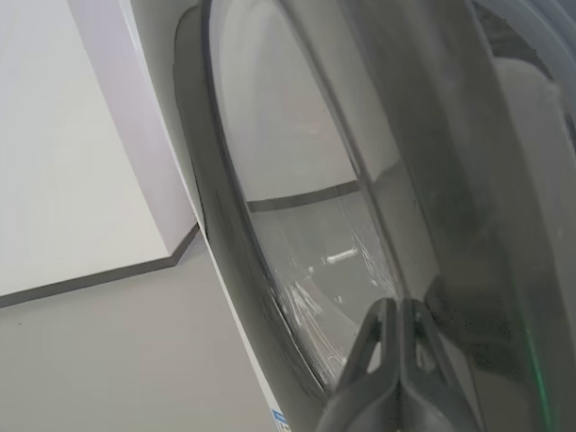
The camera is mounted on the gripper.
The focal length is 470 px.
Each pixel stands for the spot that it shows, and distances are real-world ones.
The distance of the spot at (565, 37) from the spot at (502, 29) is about 3.7 centimeters.
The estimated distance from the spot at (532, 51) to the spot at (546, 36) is 1.1 centimeters.
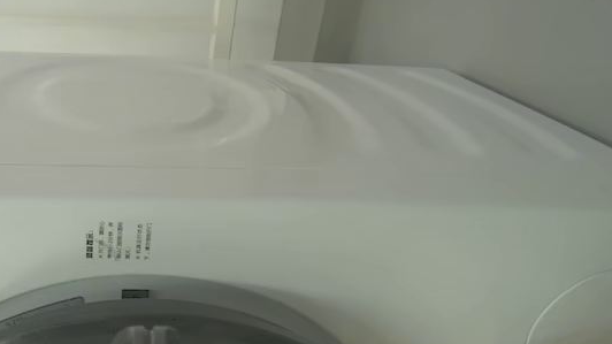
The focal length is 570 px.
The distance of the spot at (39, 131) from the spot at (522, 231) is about 39.4 centimeters.
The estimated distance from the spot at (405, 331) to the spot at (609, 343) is 19.4 centimeters.
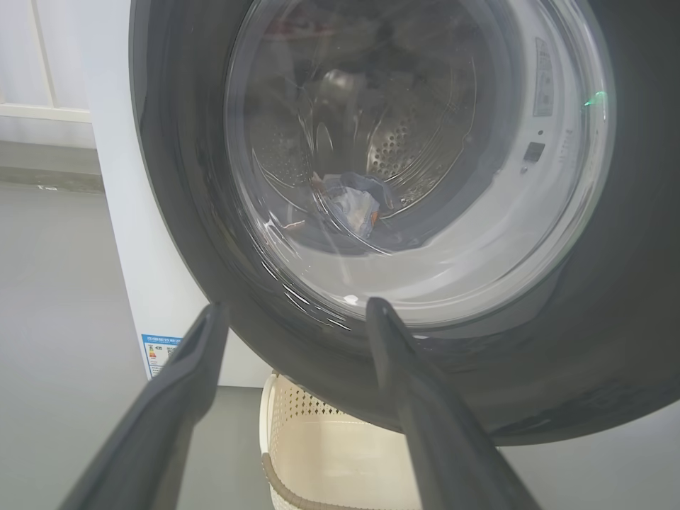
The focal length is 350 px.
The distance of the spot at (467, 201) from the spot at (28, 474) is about 71.3 centimeters.
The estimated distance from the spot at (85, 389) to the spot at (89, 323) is 17.3 centimeters.
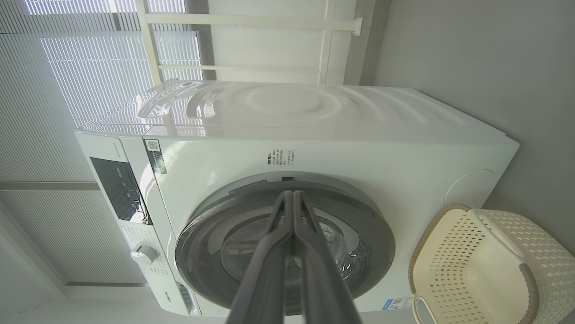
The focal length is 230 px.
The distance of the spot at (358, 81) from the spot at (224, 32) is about 71.1 centimeters.
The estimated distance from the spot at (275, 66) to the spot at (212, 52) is 33.2 centimeters.
